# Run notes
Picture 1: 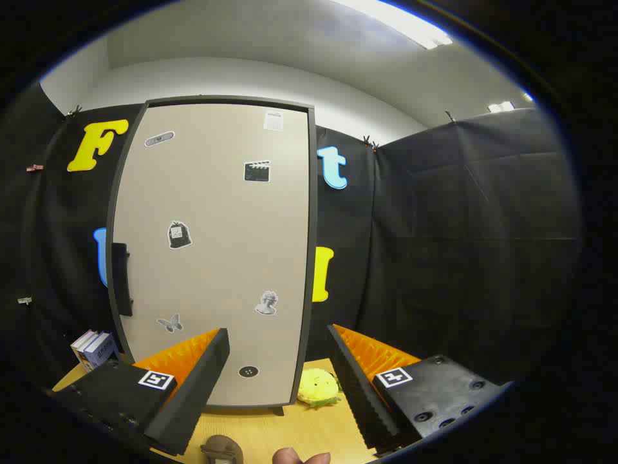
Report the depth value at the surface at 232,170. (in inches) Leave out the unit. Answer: 10.8
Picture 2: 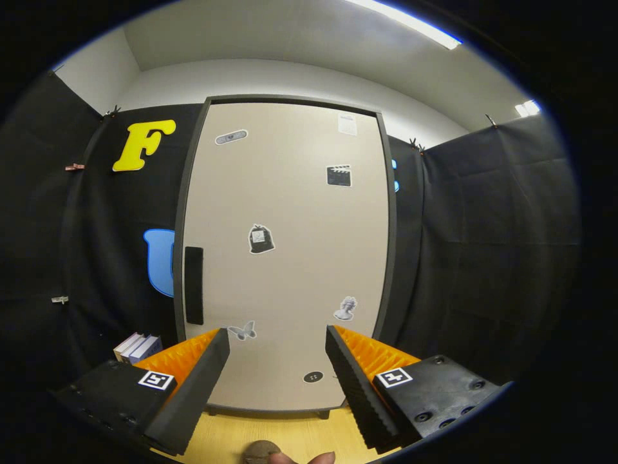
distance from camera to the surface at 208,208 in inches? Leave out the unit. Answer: 12.0
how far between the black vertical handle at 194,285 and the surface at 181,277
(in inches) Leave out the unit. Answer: 1.0
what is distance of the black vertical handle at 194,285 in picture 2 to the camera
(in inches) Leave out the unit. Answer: 11.3
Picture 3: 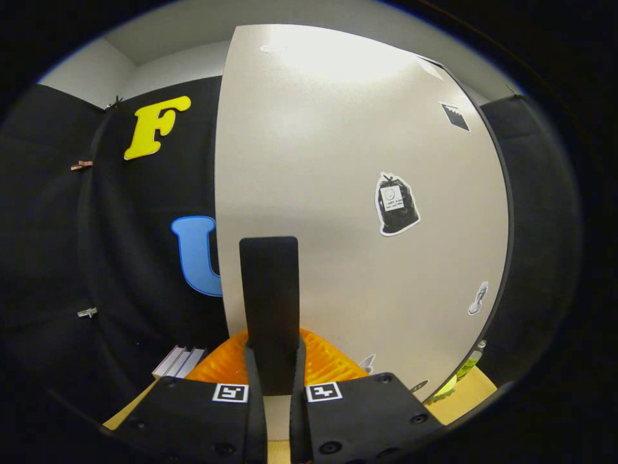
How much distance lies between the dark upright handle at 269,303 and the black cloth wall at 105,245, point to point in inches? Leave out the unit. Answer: 31.2
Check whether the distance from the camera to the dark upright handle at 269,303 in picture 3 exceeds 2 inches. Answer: yes
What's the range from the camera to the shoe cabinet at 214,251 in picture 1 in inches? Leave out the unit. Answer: 10.3
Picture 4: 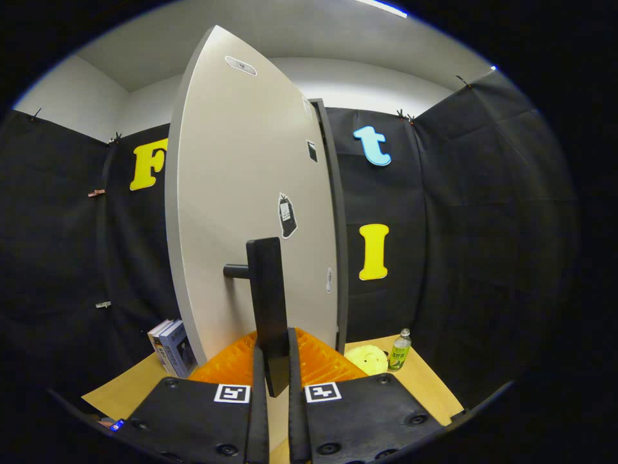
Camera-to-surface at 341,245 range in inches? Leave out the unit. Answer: 17.0
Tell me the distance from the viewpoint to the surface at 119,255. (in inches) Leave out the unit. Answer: 27.7
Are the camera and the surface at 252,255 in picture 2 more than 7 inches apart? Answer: yes
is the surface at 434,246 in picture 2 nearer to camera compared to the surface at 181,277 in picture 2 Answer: no
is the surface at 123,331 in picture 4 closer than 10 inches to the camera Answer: no
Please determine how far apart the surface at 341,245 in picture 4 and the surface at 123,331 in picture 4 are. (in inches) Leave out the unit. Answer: 45.9
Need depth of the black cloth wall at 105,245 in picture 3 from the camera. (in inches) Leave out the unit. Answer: 19.2
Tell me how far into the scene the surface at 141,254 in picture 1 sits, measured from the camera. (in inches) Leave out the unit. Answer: 8.9
